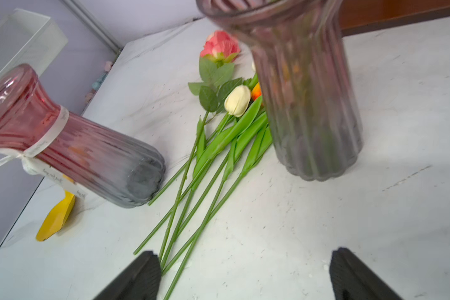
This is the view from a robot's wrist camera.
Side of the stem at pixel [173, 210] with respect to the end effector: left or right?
The answer is left.

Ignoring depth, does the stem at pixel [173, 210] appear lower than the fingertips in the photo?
No.

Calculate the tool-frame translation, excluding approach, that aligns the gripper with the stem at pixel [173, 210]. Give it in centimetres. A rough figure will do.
You'd move 10 cm to the left and 14 cm down.

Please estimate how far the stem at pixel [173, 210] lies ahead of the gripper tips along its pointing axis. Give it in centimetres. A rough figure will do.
17 cm in the pointing direction.

